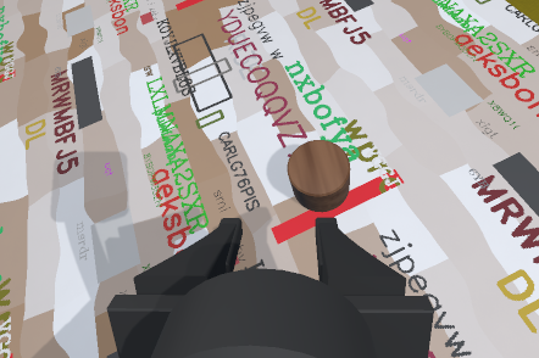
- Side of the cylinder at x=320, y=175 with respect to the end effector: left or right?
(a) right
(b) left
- a
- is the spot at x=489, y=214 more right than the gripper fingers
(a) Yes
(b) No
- a
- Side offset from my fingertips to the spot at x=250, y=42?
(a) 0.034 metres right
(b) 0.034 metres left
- b
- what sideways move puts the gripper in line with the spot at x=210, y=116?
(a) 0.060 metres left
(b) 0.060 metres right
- a
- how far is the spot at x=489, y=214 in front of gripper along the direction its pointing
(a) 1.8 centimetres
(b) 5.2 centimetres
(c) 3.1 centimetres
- b
